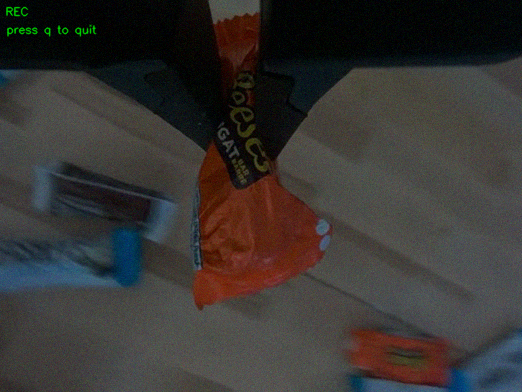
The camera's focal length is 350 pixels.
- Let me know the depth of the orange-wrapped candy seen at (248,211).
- about 8.6 centimetres
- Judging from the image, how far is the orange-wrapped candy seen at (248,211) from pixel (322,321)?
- about 18.1 centimetres
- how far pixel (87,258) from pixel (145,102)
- about 15.5 centimetres
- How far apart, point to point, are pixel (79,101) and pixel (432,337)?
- about 29.4 centimetres
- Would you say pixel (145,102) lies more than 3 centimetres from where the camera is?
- yes
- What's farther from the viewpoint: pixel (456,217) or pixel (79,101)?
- pixel (456,217)
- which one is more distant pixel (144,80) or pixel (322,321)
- pixel (322,321)
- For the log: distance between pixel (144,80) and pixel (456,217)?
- about 28.0 centimetres
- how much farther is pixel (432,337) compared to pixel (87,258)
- about 6.5 centimetres
